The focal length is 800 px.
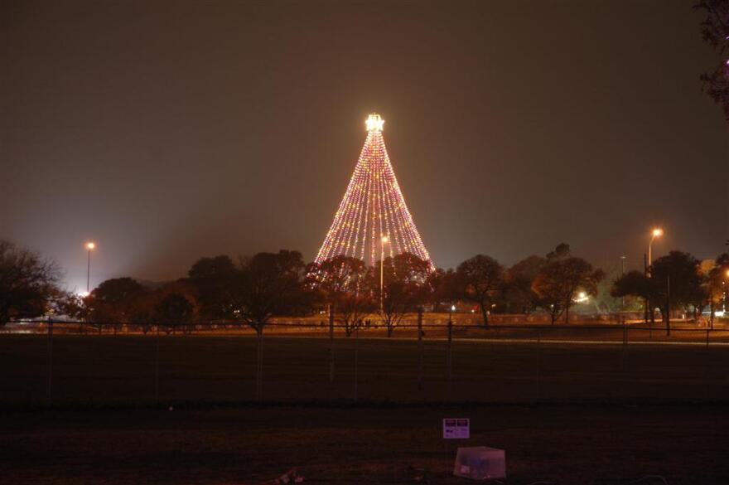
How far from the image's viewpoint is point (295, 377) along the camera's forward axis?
28594 mm

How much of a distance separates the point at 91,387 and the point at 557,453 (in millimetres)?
16527

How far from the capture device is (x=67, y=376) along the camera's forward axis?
28984mm

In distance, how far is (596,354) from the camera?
143 feet

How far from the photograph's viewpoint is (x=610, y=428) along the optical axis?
56.9 feet

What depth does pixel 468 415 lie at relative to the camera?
19297 millimetres

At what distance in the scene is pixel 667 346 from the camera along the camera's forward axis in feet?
166

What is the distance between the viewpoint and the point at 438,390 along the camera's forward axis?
80.7ft

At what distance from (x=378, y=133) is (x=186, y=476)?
66.8 metres

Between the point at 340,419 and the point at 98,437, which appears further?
the point at 340,419

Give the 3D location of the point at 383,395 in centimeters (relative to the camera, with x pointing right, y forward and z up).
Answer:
(54, 2328, -444)

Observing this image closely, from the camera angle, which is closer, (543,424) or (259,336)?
(543,424)

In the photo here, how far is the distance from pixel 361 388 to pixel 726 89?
15.0m

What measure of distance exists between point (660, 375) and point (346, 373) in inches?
492

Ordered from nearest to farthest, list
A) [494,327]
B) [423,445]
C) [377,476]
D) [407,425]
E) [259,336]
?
[377,476]
[423,445]
[407,425]
[259,336]
[494,327]

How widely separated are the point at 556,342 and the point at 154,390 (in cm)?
3743

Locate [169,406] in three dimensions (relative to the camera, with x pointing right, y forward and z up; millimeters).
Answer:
(-4907, 20109, -4126)

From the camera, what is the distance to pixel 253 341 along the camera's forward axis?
171 ft

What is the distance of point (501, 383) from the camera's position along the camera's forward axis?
27344 mm

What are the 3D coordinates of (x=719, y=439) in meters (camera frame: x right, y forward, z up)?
(7.00, 15.77, -3.89)

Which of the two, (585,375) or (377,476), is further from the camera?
(585,375)

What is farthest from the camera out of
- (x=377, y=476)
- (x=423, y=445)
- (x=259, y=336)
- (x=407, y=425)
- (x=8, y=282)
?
(x=8, y=282)

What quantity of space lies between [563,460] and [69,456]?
27.3ft
